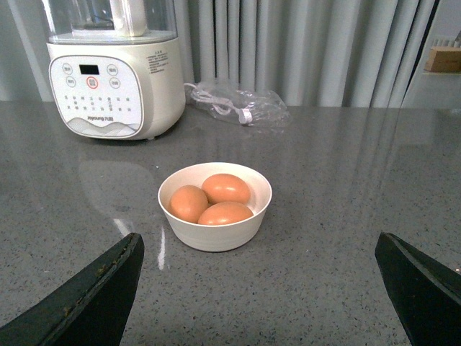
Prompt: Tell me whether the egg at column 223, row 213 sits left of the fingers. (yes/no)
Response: yes

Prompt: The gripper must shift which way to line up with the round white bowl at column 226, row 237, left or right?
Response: Left, no doubt.

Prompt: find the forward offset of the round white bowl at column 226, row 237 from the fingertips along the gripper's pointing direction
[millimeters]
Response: 130mm forward.

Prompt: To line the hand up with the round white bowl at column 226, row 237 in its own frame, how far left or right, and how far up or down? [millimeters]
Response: Move 13mm left and 116mm down.

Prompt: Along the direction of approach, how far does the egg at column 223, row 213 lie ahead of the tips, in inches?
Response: Looks like 6in.

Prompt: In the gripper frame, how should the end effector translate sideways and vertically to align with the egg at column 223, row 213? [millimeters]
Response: Shift 16mm left and 99mm down.

